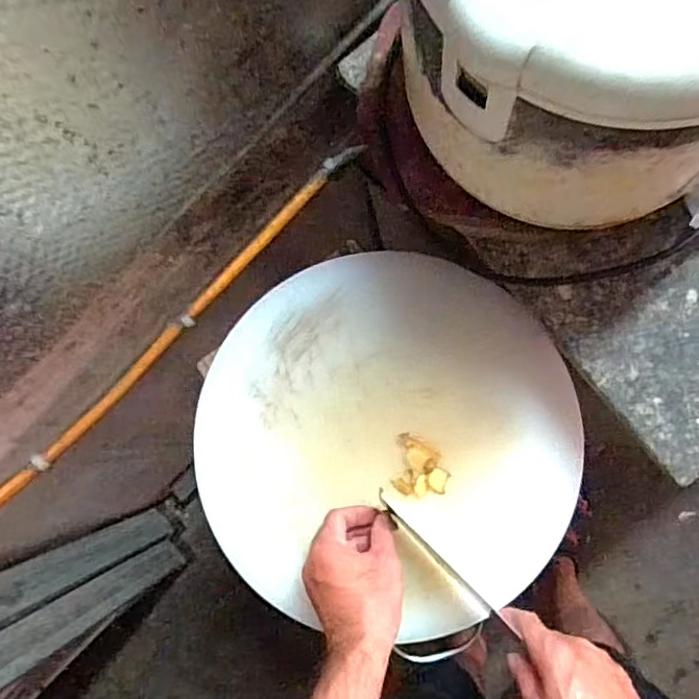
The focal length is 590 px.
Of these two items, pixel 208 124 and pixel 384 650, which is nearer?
pixel 384 650

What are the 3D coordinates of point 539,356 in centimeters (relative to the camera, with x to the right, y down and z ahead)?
(18.8, 0.7, 57.0)

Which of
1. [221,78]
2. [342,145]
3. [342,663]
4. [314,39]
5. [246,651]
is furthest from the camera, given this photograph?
[246,651]

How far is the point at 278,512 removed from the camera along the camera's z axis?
559mm

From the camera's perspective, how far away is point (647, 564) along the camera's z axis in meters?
1.161

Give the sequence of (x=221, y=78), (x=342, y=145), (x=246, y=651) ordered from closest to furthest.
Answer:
1. (x=221, y=78)
2. (x=342, y=145)
3. (x=246, y=651)

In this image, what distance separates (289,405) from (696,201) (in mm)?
395

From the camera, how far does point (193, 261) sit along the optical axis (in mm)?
640

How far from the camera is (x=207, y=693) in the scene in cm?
127.1

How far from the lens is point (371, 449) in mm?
569

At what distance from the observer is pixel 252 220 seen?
0.667m

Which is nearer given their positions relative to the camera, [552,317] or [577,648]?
[577,648]

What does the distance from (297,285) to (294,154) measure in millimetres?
150

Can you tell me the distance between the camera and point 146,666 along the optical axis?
4.157 ft

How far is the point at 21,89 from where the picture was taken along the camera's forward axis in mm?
356

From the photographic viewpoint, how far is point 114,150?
1.450 feet

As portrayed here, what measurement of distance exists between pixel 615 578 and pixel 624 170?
106.3cm

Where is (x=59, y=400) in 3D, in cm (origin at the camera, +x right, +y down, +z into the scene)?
(-30.8, 5.5, 64.2)

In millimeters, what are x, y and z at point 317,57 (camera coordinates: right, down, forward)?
(-27, -257, 540)

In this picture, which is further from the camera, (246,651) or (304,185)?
(246,651)

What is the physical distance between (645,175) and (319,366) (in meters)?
0.329

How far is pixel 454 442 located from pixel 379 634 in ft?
0.696

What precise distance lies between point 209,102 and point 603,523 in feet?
3.575
